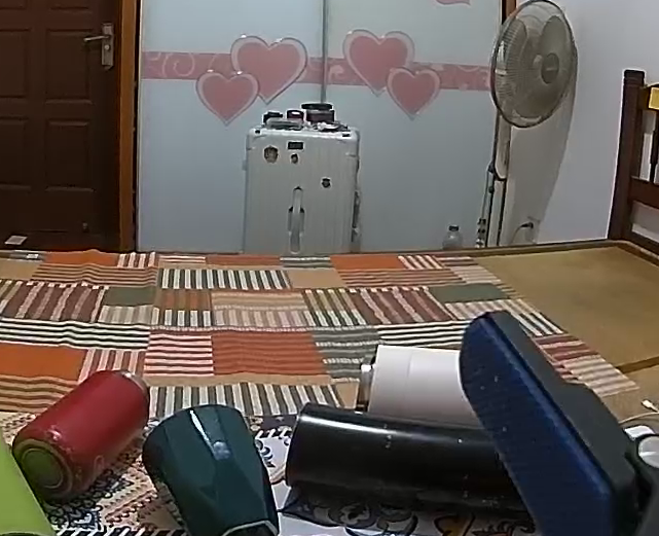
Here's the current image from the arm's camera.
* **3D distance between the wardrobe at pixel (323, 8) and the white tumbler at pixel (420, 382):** 208.3 cm
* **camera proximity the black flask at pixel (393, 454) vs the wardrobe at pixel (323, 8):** the black flask
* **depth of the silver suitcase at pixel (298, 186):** 202.9 cm
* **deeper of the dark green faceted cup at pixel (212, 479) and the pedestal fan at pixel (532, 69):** the pedestal fan
